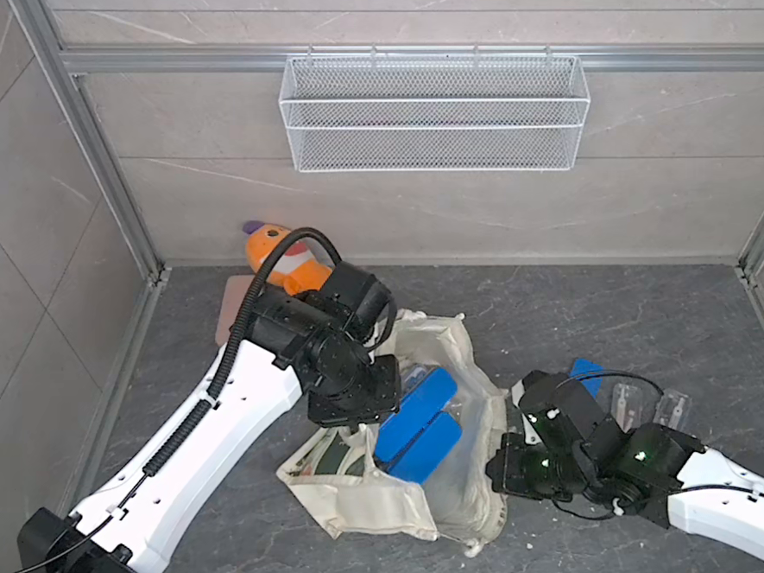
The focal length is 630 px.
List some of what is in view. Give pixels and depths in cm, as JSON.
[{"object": "white wire mesh basket", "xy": [336, 124], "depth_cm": 95.4}]
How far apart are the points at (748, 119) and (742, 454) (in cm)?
54.1
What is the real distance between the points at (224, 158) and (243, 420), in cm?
72.9
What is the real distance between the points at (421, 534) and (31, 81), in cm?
83.1
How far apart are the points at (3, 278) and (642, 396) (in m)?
0.965
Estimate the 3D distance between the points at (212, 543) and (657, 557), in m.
0.625
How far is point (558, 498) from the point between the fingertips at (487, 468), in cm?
10.7
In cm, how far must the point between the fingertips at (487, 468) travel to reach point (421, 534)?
12.6
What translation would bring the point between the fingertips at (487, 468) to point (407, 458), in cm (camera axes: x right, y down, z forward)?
-10.4, 0.9, 10.1
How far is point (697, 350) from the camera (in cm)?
110.8
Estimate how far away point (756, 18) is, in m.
0.909
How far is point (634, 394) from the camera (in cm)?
103.3
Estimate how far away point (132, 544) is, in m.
0.419
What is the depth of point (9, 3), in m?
0.849
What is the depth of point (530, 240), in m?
1.239
